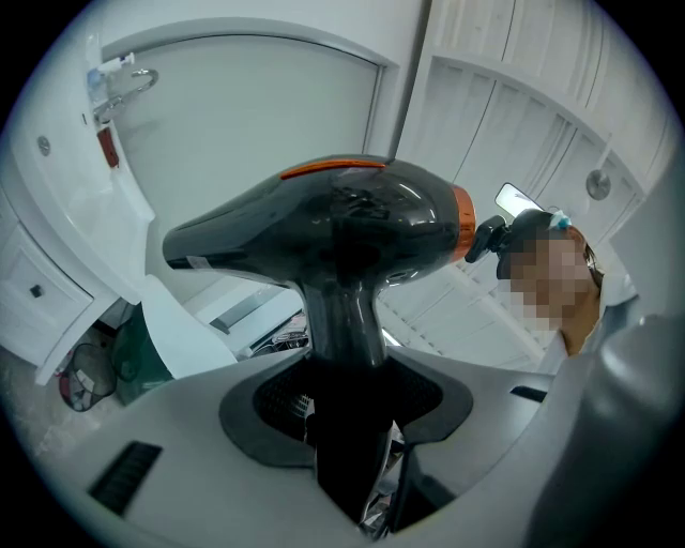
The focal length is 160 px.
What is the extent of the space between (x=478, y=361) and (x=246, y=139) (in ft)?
12.044

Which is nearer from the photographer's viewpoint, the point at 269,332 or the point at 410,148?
the point at 410,148

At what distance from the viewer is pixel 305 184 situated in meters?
0.084

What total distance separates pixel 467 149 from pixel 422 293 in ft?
6.410

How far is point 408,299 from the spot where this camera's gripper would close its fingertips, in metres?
2.780

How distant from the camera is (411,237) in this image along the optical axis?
0.085 metres

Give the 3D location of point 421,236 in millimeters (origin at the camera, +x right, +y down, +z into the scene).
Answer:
(44, -20, 85)

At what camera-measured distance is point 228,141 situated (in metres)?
0.631

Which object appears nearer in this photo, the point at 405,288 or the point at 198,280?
the point at 198,280

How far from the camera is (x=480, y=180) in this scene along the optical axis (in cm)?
110.3

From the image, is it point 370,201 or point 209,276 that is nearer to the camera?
point 370,201

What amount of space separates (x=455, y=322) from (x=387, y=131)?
100.85 inches

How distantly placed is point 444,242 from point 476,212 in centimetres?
182.2

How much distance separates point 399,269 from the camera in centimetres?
9.6

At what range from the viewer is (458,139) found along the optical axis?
1.029 meters

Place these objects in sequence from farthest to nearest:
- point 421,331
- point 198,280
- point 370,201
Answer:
point 421,331
point 198,280
point 370,201

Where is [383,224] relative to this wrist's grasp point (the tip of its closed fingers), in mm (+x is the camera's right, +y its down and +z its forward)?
(14, -79, -27)

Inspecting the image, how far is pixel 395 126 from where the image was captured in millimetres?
1225

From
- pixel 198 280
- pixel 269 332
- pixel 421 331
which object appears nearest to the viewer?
pixel 198 280

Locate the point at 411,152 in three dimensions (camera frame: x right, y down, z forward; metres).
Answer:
(0.697, -1.214, 1.359)

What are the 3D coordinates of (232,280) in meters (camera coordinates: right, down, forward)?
(-0.915, 0.079, 1.194)

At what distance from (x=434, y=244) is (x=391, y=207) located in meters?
0.035

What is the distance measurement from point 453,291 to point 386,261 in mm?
2309

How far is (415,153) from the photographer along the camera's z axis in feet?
4.544

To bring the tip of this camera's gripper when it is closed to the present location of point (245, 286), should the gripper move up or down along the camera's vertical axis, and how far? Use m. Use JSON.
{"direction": "down", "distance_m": 0.072}

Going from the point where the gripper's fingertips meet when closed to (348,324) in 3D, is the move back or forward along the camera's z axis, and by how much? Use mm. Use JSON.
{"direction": "back", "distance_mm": 21}

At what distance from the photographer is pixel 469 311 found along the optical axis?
5.885ft
